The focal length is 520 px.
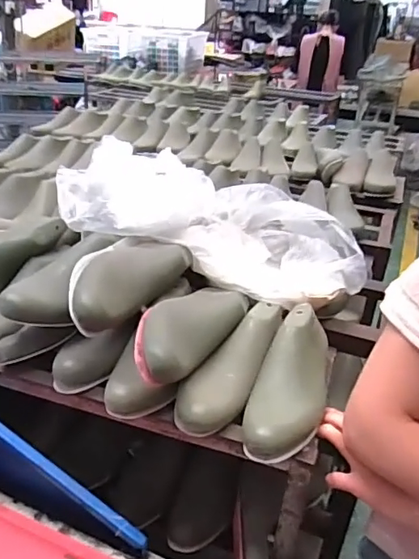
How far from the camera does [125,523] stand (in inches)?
27.51

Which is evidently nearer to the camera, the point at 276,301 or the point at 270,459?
the point at 270,459

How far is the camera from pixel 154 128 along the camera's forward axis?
70.86 inches

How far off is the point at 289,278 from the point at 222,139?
3.265 feet

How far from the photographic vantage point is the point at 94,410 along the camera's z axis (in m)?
0.70

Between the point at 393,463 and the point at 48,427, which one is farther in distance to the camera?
the point at 48,427

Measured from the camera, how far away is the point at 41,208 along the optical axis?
109.7 centimetres

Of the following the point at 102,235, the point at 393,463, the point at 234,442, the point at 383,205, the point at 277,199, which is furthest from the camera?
the point at 383,205

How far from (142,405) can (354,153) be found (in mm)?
1243

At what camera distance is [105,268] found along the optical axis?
68.6 centimetres

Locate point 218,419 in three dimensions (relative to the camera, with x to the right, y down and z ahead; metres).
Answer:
(0.011, 0.170, 0.628)

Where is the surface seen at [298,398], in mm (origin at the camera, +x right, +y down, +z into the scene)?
(111, 148, 649)

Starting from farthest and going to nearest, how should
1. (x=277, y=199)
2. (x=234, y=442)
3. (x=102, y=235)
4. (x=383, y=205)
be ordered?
1. (x=383, y=205)
2. (x=277, y=199)
3. (x=102, y=235)
4. (x=234, y=442)

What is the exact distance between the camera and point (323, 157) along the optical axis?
1.63 meters

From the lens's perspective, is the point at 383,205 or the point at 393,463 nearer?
the point at 393,463

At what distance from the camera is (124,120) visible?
1806 mm

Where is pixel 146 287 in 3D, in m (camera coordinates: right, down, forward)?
(-0.085, 0.011, 0.702)

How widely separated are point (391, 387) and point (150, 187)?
17.92 inches

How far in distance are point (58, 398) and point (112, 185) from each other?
0.33 metres

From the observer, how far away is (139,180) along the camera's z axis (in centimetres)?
81.7

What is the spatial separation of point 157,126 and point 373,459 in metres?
1.46

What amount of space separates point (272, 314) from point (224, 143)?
1.08 m

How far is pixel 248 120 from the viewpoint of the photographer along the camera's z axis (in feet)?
6.56
